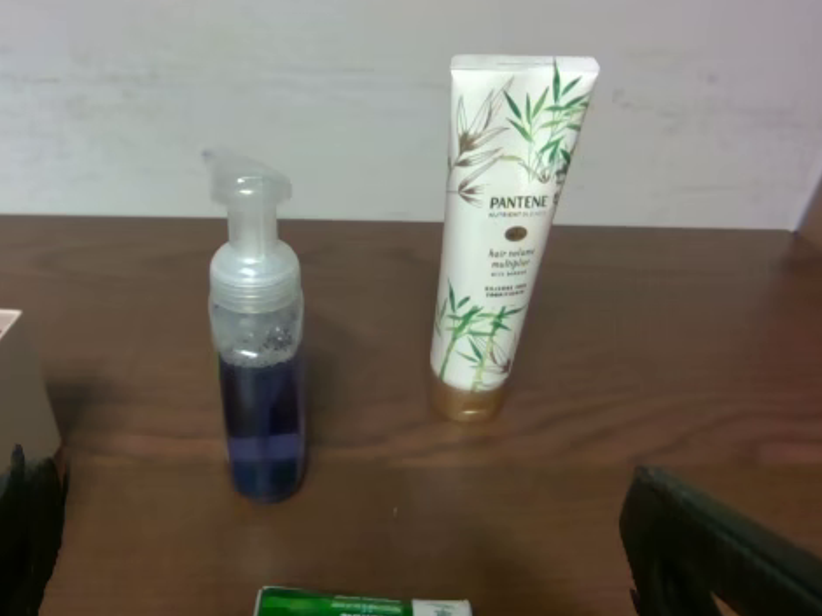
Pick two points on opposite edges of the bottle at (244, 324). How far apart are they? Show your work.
Physical size ≈ 4.0 cm
Endpoints: (213, 326), (302, 323)
Size in the image = √((302 - 213)² + (326 - 323)²) = 89 px
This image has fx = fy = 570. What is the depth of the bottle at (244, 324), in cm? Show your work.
Depth = focal length · physical size / size in the image = 570 · 4.0 / 89 = 25.6 cm
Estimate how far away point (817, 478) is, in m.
0.327
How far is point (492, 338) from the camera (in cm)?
32.4
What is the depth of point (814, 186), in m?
0.605
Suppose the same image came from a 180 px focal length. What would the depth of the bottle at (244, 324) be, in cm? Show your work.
Depth = focal length · physical size / size in the image = 180 · 4.0 / 89 = 8.1 cm
